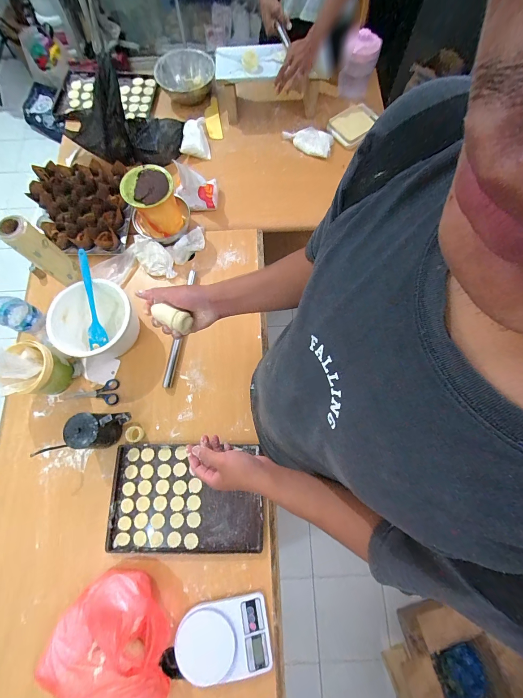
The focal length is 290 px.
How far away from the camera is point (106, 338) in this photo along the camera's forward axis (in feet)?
2.651

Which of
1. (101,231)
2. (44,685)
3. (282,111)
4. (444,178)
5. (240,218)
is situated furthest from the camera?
(282,111)

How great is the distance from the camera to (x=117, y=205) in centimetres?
92.4

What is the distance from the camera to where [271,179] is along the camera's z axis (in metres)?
1.048

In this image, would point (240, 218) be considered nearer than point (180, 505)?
No

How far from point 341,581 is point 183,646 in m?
0.988

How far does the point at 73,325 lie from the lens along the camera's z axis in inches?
31.02

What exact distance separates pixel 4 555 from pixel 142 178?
1.010 metres

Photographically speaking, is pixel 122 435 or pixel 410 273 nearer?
pixel 410 273

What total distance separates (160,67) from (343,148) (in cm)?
76.8

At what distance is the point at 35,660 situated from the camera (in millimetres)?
624

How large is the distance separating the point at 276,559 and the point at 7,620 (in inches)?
24.62

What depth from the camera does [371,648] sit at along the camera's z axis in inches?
49.17

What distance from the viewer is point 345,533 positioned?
1.289ft

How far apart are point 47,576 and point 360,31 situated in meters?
1.895

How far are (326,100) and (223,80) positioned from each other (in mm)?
420

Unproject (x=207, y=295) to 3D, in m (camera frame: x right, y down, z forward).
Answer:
(-0.091, -0.090, 0.489)

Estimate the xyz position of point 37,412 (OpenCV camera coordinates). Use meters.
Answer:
(-0.613, 0.173, 0.793)

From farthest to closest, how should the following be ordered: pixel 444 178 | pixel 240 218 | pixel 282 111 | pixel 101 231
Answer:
pixel 282 111, pixel 240 218, pixel 101 231, pixel 444 178

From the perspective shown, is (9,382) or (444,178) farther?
(9,382)

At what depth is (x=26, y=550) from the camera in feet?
2.344

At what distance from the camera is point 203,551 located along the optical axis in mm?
684

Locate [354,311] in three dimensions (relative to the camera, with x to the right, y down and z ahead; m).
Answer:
(0.081, -0.033, 0.251)
